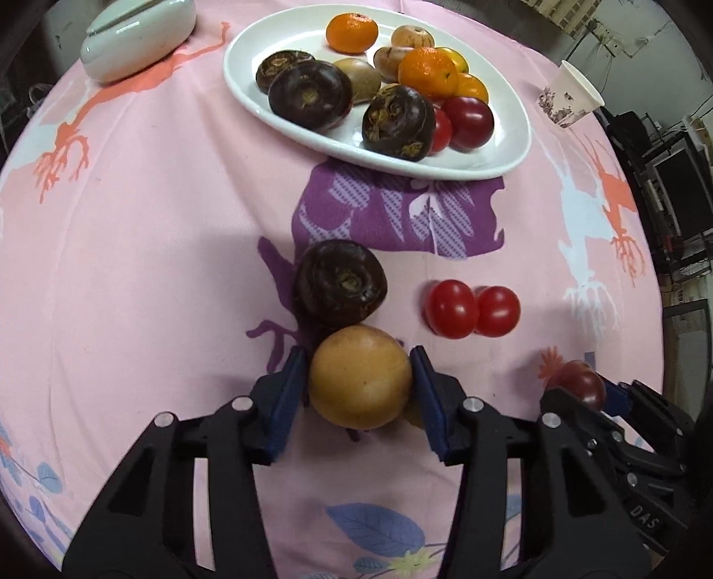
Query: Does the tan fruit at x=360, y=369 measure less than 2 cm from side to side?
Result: No
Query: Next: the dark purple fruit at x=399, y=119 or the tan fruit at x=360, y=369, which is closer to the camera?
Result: The tan fruit
